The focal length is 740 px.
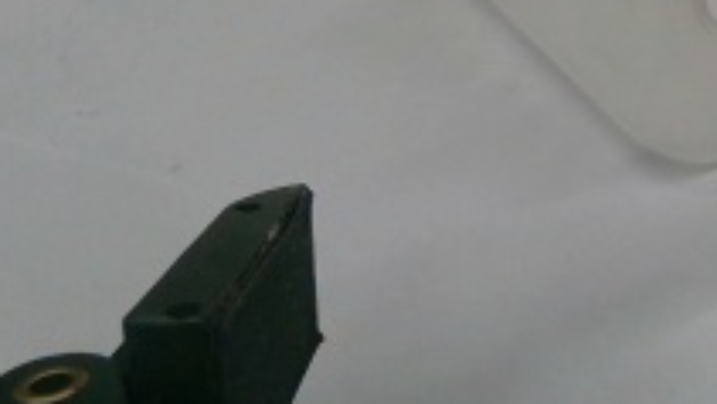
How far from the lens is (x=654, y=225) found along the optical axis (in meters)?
0.176

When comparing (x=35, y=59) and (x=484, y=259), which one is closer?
(x=484, y=259)

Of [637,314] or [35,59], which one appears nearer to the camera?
[637,314]

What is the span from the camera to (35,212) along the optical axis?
19.6 cm

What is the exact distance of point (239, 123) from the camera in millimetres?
208

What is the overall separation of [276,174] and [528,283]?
0.071 meters

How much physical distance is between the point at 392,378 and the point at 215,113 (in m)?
0.093

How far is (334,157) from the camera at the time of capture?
19.8 centimetres

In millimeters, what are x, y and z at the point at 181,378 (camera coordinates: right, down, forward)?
(-16, 17, 72)

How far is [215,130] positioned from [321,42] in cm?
4.4

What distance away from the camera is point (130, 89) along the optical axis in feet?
0.717

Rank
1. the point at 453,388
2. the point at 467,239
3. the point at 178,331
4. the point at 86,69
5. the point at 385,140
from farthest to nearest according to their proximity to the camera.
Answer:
the point at 86,69
the point at 385,140
the point at 467,239
the point at 453,388
the point at 178,331

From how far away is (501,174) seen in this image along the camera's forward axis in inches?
7.47

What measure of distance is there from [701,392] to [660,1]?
8.5 centimetres

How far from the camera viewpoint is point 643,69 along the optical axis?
169 millimetres

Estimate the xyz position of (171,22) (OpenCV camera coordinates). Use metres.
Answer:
(-0.056, -0.055, 0.235)

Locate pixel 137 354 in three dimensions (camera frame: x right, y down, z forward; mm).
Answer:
(-20, 14, 72)

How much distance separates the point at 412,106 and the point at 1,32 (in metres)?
0.127

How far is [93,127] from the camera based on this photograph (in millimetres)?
211

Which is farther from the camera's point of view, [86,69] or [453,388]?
[86,69]

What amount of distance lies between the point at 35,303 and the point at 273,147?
0.067 m

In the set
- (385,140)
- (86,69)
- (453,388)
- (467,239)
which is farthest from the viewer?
(86,69)

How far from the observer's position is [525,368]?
15.8 cm
